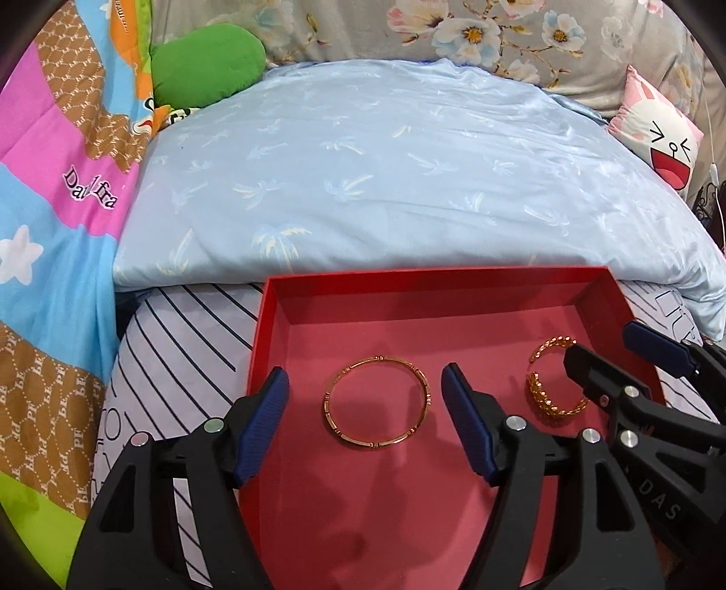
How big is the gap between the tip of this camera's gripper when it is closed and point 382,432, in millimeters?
45

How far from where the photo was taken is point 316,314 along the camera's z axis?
172 mm

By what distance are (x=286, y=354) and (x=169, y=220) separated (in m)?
0.17

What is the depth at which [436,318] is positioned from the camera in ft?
0.60

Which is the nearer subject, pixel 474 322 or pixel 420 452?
pixel 420 452

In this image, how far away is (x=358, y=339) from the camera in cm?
17.6

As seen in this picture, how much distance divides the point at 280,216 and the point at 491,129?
330 millimetres

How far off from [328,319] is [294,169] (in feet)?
0.51

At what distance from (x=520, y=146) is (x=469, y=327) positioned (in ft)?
0.95

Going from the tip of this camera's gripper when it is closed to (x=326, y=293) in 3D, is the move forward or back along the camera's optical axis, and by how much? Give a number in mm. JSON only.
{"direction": "forward", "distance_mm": 28}

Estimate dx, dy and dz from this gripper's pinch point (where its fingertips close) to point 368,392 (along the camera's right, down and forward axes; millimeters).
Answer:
(3, 22, 26)

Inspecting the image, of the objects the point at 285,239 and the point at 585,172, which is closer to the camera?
the point at 285,239

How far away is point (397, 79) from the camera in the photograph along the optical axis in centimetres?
50.9

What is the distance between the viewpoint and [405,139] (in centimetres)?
28.0

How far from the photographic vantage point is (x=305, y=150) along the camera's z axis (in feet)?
0.86

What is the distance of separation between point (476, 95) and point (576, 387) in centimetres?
61.2

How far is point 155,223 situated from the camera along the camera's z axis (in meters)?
0.20

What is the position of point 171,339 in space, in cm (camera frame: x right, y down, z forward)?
(-14.8, 3.4, 17.8)

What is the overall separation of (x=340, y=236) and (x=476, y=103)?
47.4cm

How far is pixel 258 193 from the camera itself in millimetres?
215

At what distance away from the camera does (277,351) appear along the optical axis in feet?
0.50

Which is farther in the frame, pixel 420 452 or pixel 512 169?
pixel 512 169

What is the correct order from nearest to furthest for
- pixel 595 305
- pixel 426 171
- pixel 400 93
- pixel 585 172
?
pixel 595 305 < pixel 426 171 < pixel 585 172 < pixel 400 93

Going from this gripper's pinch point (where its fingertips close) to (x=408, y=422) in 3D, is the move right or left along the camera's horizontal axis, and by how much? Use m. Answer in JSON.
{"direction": "right", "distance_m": 0.026}

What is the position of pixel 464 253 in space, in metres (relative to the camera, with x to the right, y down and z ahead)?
(0.068, -0.028, 0.178)

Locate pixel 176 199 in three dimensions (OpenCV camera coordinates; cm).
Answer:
(-18.4, -9.4, 21.8)

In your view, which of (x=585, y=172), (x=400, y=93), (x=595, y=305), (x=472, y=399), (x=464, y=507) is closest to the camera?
(x=472, y=399)
